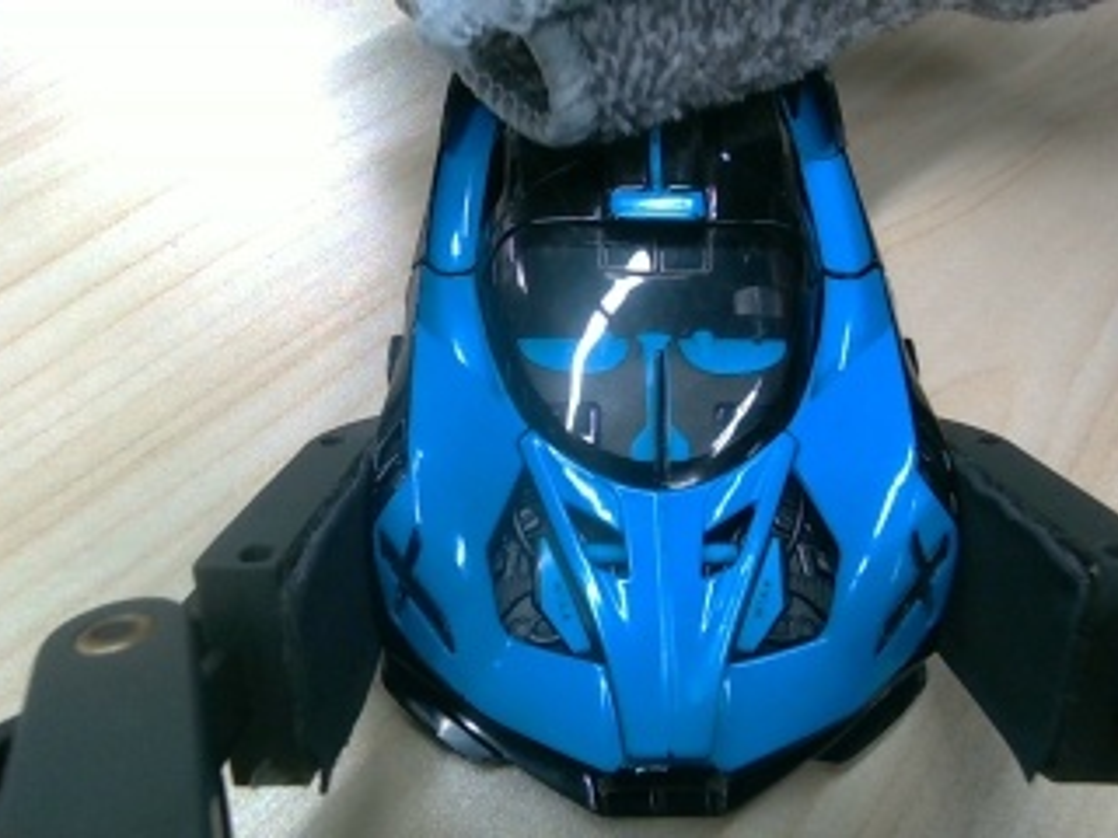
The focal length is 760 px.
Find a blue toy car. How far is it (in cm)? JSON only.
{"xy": [665, 532], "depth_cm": 7.7}
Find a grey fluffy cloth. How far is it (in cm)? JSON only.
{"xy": [588, 68], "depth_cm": 8.2}
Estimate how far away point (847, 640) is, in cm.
7.5
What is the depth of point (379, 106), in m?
0.157
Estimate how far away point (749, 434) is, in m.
0.082
